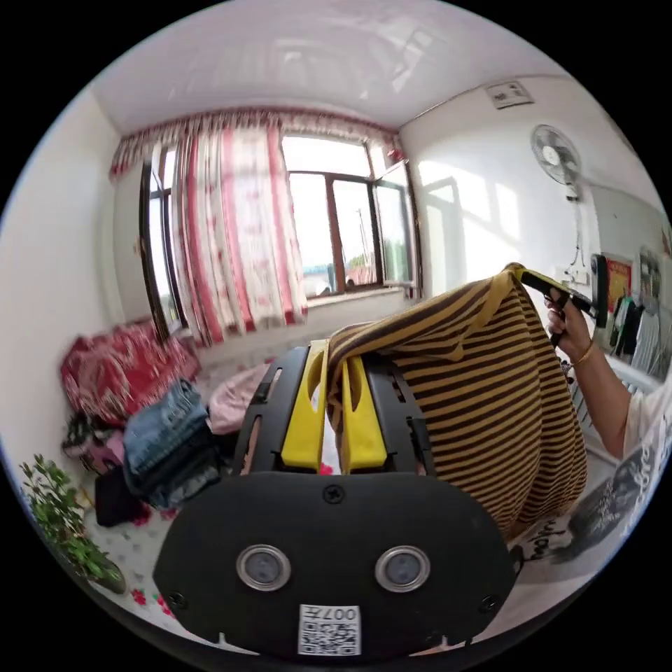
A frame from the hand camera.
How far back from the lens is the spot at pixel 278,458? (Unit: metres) Looks like 0.062 metres.
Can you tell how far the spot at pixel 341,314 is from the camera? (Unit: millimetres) I'd estimate 2264 millimetres.
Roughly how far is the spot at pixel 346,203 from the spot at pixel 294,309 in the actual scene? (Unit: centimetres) About 138.2 centimetres, straight-line.
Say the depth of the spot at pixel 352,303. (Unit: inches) I'd say 90.6 inches.
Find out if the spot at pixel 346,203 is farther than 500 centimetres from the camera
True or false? false
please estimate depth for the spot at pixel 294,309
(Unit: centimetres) Looks like 171.0 centimetres.
